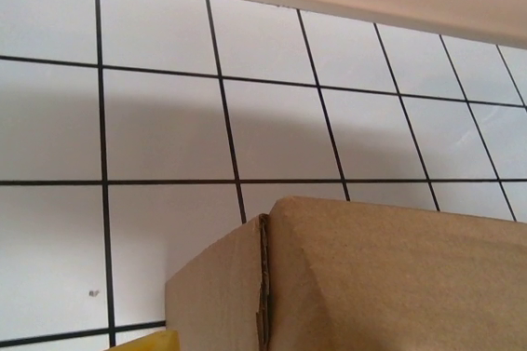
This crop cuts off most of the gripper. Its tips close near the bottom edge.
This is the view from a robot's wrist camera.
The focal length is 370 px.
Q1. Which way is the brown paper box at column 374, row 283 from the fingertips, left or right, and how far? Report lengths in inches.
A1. 1.3 inches right.

